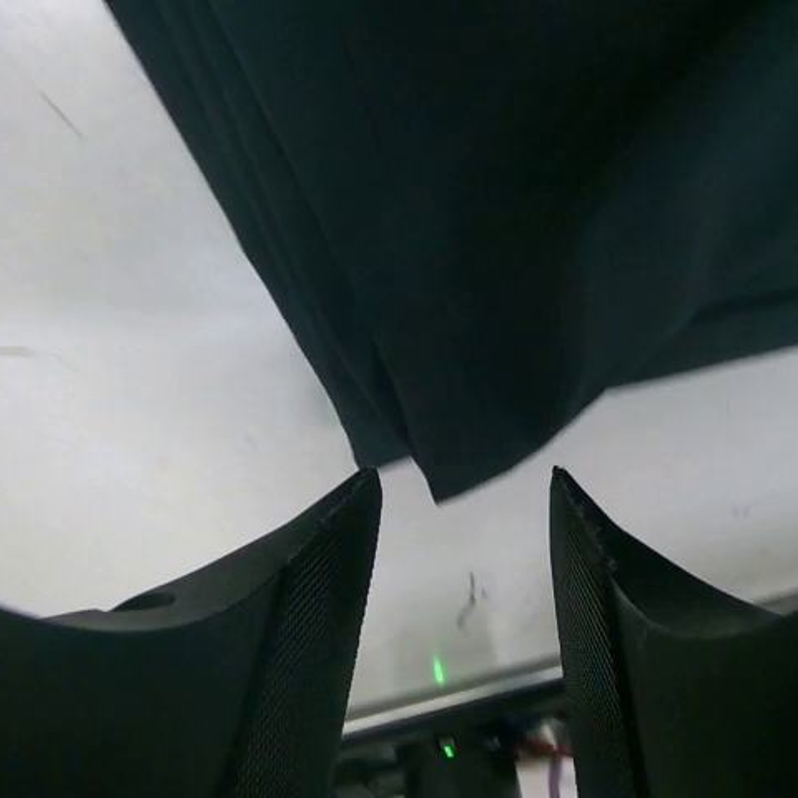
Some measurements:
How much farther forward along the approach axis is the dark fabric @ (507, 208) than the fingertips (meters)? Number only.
0.055
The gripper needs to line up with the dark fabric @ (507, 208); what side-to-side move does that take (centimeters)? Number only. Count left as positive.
-1.1
